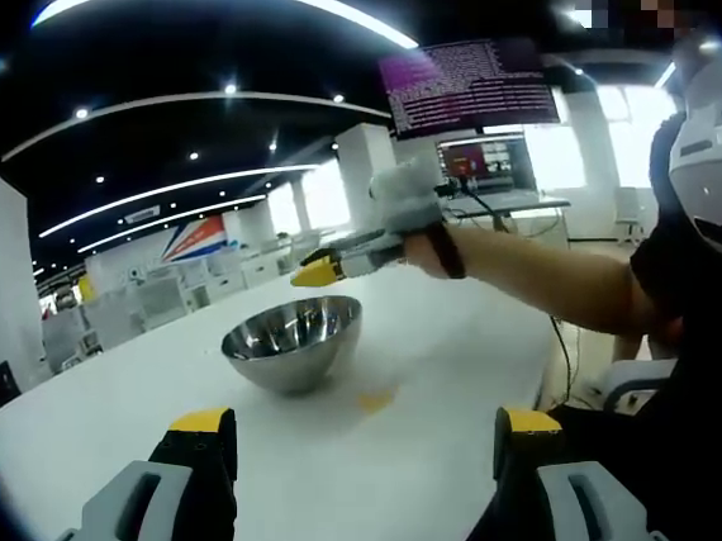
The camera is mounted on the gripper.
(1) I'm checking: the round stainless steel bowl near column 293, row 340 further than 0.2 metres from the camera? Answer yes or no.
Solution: yes
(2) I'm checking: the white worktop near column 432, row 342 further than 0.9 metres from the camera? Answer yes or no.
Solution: no
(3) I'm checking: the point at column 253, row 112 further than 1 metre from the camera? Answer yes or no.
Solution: yes
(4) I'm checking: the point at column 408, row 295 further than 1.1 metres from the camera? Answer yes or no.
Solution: no
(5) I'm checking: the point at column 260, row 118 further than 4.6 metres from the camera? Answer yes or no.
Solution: no
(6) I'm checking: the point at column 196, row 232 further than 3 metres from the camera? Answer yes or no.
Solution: yes
